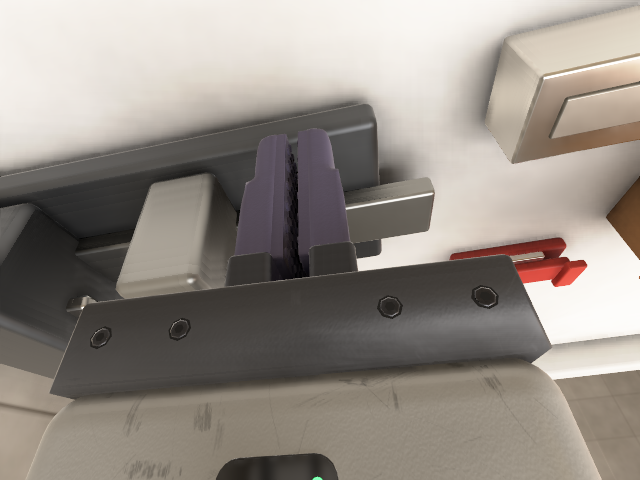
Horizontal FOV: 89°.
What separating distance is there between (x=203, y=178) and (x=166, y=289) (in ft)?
0.213

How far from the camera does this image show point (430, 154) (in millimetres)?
217

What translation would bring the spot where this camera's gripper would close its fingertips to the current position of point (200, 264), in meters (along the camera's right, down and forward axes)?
(-0.047, 0.038, 0.019)

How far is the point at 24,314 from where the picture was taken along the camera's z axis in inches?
6.86

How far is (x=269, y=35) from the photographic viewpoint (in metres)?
0.153

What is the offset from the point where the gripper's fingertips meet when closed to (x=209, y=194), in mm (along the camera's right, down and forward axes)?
(-52, 3, 44)

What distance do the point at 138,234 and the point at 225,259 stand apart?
0.044 metres

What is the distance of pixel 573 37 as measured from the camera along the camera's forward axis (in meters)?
0.148

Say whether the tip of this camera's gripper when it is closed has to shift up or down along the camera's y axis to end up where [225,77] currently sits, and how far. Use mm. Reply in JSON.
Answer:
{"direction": "up", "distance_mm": 56}

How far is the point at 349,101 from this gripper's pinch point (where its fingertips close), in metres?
0.078

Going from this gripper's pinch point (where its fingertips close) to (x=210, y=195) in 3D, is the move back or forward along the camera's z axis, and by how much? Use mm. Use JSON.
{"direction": "forward", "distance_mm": 44}

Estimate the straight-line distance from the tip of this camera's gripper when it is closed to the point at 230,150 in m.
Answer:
0.066

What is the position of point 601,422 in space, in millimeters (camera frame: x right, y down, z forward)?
(2361, 1531, 2730)

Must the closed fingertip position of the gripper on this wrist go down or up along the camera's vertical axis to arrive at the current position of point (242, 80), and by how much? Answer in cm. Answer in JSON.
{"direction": "up", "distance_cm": 5.6}

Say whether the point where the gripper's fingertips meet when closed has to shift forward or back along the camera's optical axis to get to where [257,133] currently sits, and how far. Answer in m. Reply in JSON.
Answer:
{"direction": "forward", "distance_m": 0.048}

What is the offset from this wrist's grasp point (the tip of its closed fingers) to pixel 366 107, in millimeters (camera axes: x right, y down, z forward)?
(32, -44, 45)

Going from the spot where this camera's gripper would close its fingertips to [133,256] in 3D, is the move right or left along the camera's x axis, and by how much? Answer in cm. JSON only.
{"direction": "left", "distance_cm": 8.1}

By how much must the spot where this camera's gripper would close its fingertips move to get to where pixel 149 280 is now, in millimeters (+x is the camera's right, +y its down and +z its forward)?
(-68, 45, 15)

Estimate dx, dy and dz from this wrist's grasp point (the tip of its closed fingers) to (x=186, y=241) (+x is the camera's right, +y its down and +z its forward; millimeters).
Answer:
(-56, 28, 24)
